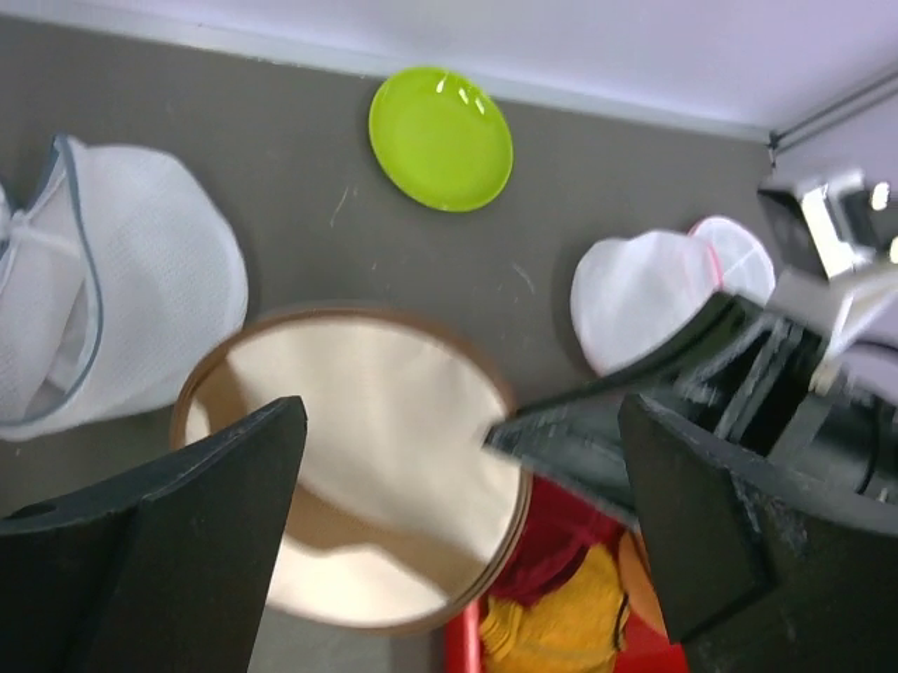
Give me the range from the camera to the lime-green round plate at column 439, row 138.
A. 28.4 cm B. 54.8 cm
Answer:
B. 54.8 cm
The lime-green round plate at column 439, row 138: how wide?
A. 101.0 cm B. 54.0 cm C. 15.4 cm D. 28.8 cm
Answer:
C. 15.4 cm
